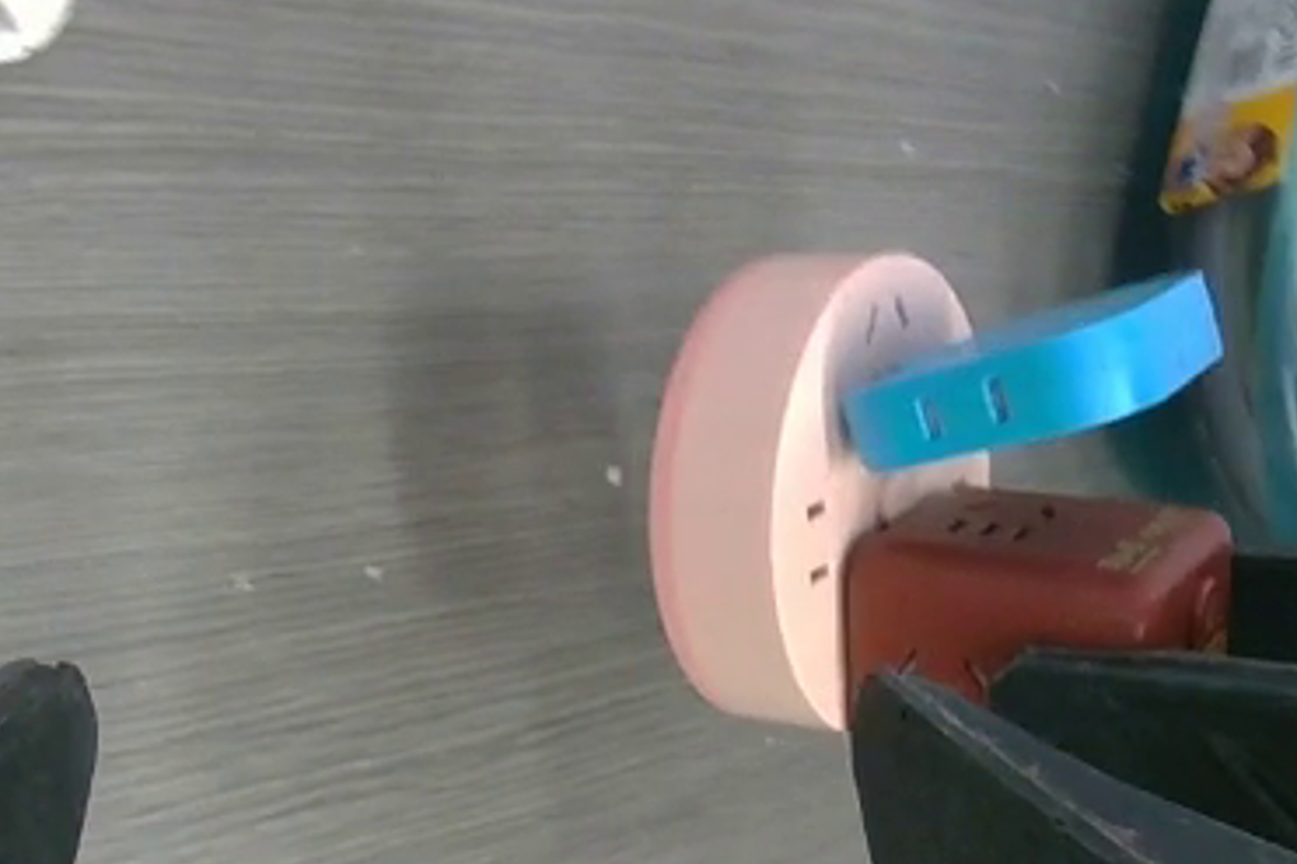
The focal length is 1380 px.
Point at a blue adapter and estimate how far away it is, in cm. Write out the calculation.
Pixel: (1022, 369)
Edge pixels: (851, 443), (1213, 324)
Apparent size = √((1213 − 851)² + (443 − 324)²) = 381 px
Actual size ≈ 6.2 cm
Distance = focal length × actual size / apparent size = 1380 × 6.2 / 381 = 22.5 cm
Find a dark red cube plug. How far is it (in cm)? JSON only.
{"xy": [1040, 599], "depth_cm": 24.0}
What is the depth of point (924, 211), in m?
0.460
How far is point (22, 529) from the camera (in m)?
0.283
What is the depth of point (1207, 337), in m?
0.230
